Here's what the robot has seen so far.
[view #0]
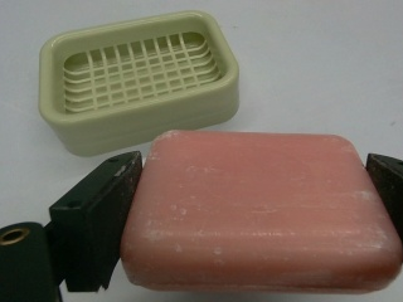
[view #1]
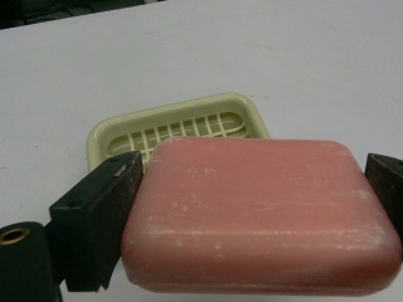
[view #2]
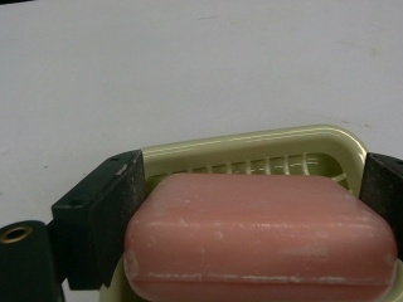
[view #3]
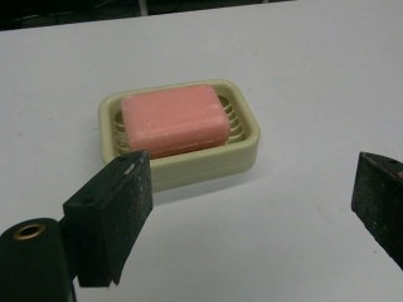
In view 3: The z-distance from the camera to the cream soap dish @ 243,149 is twenty-one centimetres.
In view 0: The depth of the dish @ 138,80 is nineteen centimetres.
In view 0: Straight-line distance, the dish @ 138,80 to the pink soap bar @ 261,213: fifteen centimetres.
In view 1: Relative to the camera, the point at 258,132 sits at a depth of nineteen centimetres.
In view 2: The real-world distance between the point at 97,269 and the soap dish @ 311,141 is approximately eleven centimetres.
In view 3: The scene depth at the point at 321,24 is forty centimetres.
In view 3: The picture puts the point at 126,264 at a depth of eighteen centimetres.
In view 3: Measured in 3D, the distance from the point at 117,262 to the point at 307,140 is twenty-two centimetres.
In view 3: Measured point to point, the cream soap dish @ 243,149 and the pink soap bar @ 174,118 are six centimetres apart.
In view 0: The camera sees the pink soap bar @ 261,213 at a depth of seven centimetres.
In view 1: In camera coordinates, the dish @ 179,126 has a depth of twenty-one centimetres.
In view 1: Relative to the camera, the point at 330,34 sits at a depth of thirty centimetres.
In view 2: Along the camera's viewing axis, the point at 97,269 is seven centimetres out.
